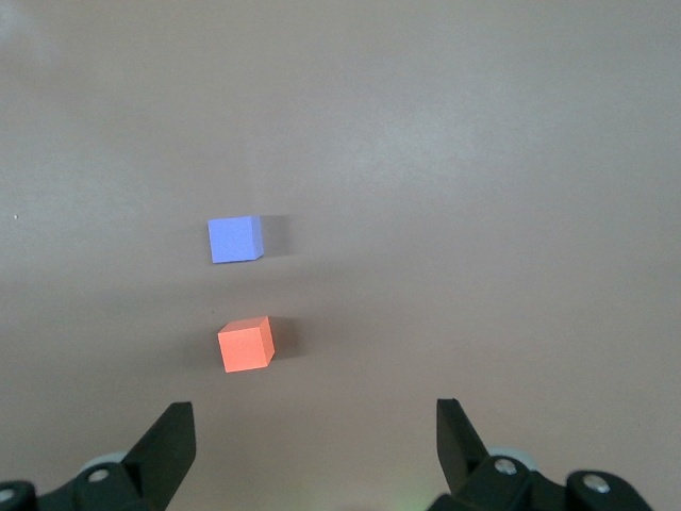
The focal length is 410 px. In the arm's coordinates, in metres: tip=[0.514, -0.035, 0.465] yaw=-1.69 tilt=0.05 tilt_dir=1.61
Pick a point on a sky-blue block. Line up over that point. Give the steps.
Sky-blue block: at (235, 236)
Where the gripper would land: (348, 257)
Error right in the picture ≈ -0.154 m
Error up in the picture ≈ 0.039 m
Picture right, in the arm's axes = (cos(yaw), sin(yaw)) = (cos(-1.69), sin(-1.69)) = (-0.119, -0.993)
Picture up, in the arm's axes = (-sin(yaw), cos(yaw)) = (0.993, -0.119)
Move = error right × picture right + error up × picture up = -0.154 × (-0.119, -0.993) + 0.039 × (0.993, -0.119) = (0.057, 0.148) m
New position = tip + move = (0.514, -0.035) + (0.057, 0.148) = (0.571, 0.113) m
Distance to move = √(0.057² + 0.148²) = 0.159 m
Lined up to begin with (within 0.02 m)? 0.159 ≥ 0.02, so no
